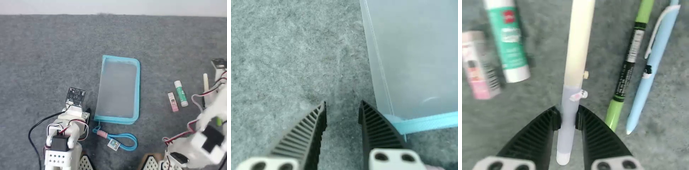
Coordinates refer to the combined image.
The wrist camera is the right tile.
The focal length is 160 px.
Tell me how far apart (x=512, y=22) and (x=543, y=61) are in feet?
0.140

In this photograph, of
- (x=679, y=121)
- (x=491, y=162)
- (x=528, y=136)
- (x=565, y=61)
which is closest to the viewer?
(x=491, y=162)

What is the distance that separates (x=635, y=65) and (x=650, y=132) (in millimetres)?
85

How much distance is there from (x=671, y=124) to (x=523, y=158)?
176 mm

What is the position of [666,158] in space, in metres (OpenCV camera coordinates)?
(0.113, 0.094, 0.205)

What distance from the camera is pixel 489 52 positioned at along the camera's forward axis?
15.2cm

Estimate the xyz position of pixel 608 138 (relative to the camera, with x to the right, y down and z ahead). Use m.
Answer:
(0.018, 0.032, 0.095)

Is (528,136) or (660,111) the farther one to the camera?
(660,111)

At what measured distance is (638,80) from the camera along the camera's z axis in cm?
16.8

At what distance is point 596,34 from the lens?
151 millimetres

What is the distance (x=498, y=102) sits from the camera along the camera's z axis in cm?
17.0

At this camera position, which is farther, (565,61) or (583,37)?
(565,61)

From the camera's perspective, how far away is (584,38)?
0.103m

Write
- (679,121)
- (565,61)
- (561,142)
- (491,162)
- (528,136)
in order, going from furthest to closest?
(679,121) → (565,61) → (561,142) → (528,136) → (491,162)

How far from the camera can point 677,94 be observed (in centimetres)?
17.6

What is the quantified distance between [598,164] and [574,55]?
0.066m

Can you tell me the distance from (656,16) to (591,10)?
0.081m

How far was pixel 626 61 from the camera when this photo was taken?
15.3 cm

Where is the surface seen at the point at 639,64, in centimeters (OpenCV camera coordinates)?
(6.1, -2.1, 16.2)

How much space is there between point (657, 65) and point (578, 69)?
9.2 cm

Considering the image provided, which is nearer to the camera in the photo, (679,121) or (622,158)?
(622,158)

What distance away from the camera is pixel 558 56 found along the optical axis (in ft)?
0.512

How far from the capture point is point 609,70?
16.3cm
